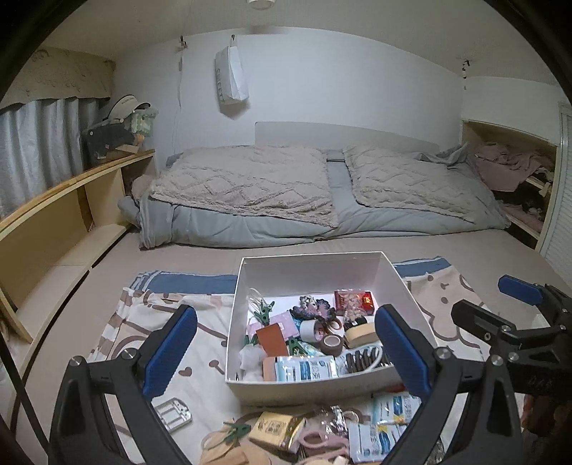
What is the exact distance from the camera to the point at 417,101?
930mm

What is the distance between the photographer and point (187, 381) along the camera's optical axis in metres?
0.308

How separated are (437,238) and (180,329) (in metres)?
0.987

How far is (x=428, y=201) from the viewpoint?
80.6cm

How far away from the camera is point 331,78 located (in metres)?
0.874

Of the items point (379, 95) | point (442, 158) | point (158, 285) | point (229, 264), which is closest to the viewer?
point (158, 285)

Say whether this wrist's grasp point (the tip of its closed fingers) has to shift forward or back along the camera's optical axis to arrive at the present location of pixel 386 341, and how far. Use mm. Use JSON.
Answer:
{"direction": "back", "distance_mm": 36}

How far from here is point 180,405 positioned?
25.3cm

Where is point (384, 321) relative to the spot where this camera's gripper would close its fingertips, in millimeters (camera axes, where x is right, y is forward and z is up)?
(51, -33, -4)

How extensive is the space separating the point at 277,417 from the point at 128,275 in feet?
1.886

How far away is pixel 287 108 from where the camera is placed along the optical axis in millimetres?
949

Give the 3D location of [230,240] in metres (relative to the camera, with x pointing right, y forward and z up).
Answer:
(-0.182, 0.725, 0.016)

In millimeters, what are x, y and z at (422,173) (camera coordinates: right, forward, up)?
(665, 870, 345)

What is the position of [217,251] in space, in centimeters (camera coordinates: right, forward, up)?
(-22.2, 71.1, -2.3)

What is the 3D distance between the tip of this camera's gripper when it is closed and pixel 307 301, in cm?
32.9

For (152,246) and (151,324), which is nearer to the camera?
(151,324)

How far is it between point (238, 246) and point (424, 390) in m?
0.715

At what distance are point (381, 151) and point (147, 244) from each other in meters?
1.106

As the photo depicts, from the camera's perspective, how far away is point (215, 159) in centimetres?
82.9

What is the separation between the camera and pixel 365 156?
0.918 metres

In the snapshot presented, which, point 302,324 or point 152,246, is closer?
point 302,324

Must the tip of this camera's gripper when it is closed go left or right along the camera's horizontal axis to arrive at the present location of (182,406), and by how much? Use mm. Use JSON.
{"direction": "left", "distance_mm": 162}

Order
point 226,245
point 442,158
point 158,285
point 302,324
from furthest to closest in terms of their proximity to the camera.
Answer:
point 442,158, point 226,245, point 158,285, point 302,324

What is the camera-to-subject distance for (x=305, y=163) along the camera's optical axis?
0.887 metres

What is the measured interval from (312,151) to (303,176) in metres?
0.217

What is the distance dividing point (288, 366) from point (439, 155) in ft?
4.802
